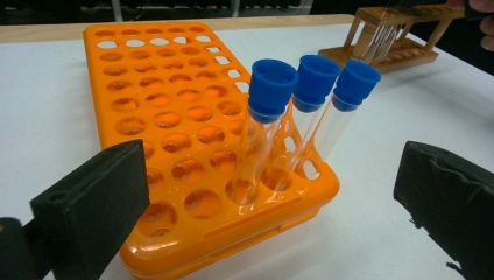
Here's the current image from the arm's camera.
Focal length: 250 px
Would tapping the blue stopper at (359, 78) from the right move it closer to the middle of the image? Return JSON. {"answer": "yes"}
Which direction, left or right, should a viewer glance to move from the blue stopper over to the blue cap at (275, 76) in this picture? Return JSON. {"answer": "left"}
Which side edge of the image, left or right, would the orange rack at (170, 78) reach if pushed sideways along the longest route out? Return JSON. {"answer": "right"}
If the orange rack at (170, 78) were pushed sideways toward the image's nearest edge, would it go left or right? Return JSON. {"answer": "left"}
